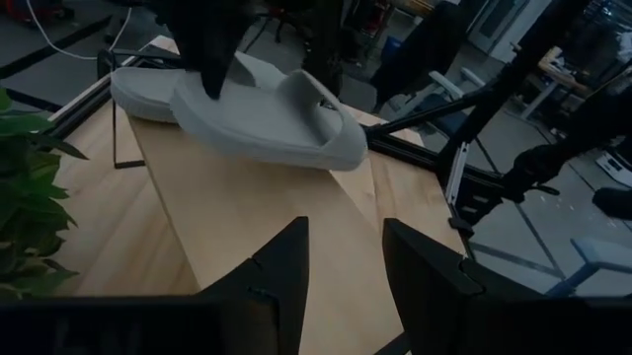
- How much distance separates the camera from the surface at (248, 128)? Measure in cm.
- ~26.3 cm
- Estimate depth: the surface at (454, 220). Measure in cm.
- ~68.3 cm
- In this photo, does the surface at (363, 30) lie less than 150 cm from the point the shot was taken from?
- No
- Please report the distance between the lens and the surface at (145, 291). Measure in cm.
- ~36.3 cm
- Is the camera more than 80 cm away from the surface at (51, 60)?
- Yes
